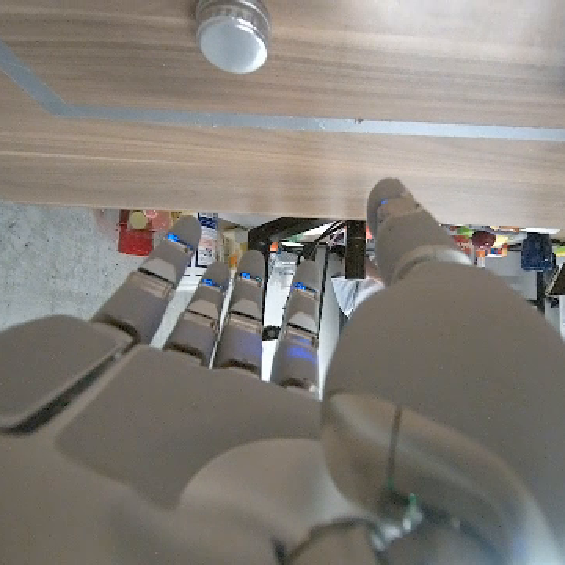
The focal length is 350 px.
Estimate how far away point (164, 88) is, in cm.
23.6
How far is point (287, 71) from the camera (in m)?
0.22
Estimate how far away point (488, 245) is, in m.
0.84
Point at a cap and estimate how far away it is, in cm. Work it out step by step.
Location: (234, 30)
Edge pixels: (195, 36), (269, 36)
Size in pixels = 269 − 195 = 74 px
Actual size ≈ 3.7 cm
Distance = focal length × actual size / size in pixels = 350 × 3.7 / 74 = 17.5 cm
